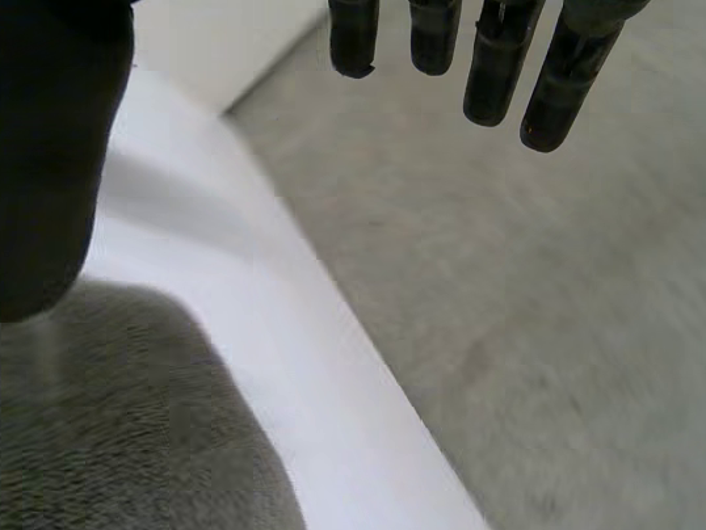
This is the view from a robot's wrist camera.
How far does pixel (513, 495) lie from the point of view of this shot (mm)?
621 millimetres
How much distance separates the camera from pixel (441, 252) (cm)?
71 centimetres
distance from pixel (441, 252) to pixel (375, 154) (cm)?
19 centimetres
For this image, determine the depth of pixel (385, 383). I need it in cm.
66 centimetres
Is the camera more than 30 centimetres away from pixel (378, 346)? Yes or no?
yes
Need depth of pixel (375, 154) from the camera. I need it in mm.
785 millimetres
